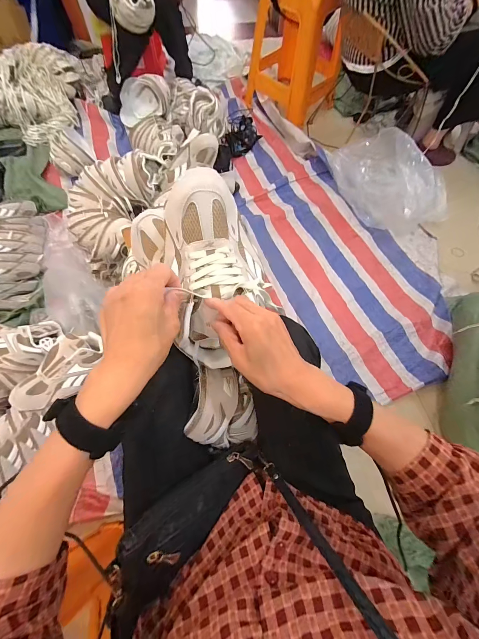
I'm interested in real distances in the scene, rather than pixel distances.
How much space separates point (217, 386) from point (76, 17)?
2.194 meters

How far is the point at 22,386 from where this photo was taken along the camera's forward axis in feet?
2.182

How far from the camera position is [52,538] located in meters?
0.216

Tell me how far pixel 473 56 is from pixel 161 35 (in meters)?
1.256

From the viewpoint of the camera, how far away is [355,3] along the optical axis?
0.885 meters

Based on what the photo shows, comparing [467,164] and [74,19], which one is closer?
[467,164]

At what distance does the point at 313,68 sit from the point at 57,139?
111.1 centimetres

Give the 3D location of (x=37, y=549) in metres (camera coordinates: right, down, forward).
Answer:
(-0.151, 0.172, 0.206)

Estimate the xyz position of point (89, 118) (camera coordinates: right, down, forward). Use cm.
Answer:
(-74.8, -100.4, 137.5)

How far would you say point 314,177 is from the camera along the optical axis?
49.00 inches

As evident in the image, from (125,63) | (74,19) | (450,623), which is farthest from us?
(74,19)

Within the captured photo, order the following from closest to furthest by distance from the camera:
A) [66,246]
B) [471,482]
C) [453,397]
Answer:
[471,482], [453,397], [66,246]

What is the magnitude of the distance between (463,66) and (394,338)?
3.396ft

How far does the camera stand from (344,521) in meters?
0.362

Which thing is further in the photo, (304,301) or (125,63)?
(125,63)

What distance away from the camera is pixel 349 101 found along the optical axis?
1.391 meters

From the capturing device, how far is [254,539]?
0.302 m

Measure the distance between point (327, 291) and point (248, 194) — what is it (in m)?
0.549

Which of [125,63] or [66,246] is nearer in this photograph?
[66,246]

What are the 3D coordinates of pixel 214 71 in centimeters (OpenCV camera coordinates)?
(-13.7, -133.9, 148.8)

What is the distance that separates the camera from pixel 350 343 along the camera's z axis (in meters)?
0.941

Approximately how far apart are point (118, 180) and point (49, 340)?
0.478 meters

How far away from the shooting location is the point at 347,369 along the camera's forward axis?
906mm
